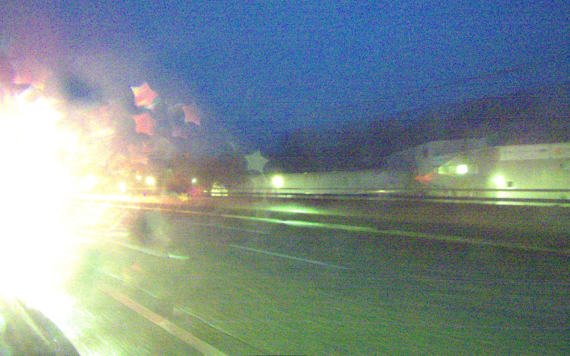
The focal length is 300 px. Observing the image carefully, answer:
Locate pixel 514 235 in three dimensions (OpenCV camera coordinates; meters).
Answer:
(4.93, 1.19, 6.24)

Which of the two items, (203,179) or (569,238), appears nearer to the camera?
(569,238)

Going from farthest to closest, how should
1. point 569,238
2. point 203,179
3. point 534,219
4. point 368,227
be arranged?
point 203,179
point 368,227
point 534,219
point 569,238

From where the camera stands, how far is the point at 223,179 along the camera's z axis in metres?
55.6

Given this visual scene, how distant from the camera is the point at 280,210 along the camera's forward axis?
34.4ft

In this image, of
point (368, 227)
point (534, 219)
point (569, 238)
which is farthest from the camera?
point (368, 227)

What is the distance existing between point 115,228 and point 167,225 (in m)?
1.64

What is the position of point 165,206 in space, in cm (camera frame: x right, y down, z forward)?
(-608, 149, 1561)

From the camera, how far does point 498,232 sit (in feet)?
20.9

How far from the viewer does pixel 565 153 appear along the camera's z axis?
33330 mm

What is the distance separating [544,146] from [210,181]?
5009cm

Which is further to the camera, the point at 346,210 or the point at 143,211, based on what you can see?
the point at 143,211

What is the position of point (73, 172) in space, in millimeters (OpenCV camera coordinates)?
(-29866, -574, 42733)

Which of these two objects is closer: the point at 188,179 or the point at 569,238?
the point at 569,238

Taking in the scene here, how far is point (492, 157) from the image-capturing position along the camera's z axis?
117ft

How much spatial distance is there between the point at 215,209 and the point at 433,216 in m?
8.64

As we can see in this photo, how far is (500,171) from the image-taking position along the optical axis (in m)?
34.5

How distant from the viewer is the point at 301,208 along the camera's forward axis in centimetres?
990

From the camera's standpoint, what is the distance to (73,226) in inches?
435

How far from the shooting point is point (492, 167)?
35.7 m

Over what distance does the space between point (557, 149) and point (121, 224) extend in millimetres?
43671

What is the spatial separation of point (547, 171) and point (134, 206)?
42333mm

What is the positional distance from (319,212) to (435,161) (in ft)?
181
